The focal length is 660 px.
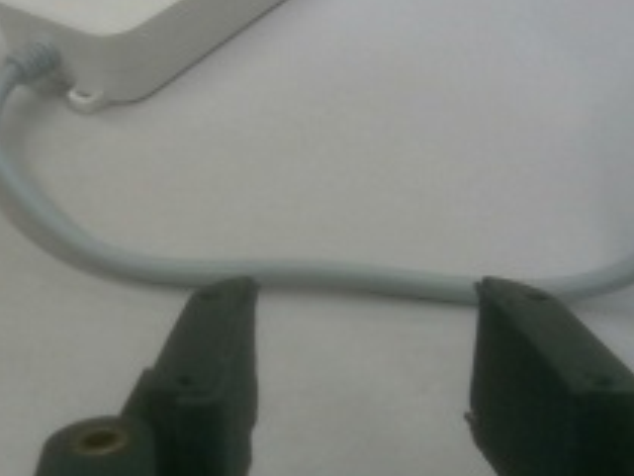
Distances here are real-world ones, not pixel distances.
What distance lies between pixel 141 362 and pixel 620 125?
7.39 inches

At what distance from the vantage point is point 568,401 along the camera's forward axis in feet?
0.23

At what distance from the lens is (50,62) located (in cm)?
24.5

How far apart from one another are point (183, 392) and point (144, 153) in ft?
0.57

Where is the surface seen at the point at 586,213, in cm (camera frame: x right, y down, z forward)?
(8.5, -0.7, 21.0)

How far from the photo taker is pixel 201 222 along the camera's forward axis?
0.680 ft

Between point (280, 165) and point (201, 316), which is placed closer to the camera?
point (201, 316)

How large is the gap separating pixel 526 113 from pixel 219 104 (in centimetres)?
11.4

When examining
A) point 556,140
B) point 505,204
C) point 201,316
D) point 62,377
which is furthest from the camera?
point 556,140

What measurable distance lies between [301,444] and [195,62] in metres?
0.17

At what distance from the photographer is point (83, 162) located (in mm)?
229

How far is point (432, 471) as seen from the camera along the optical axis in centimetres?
14.9

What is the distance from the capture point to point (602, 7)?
1.009 ft

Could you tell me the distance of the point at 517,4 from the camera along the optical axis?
12.19 inches

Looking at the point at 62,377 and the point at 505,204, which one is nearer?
the point at 62,377

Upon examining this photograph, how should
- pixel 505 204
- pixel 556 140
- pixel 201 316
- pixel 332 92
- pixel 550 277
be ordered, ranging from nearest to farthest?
pixel 201 316 < pixel 550 277 < pixel 505 204 < pixel 556 140 < pixel 332 92

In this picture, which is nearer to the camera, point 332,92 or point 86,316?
point 86,316

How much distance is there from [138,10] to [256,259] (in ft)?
0.37

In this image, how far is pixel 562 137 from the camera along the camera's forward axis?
238mm

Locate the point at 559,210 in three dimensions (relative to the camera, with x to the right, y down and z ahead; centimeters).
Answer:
(7.7, -0.8, 21.2)

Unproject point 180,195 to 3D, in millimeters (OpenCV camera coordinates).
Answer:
(-45, -14, 216)

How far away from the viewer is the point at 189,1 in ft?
0.83

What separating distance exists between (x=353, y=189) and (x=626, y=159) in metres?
0.10
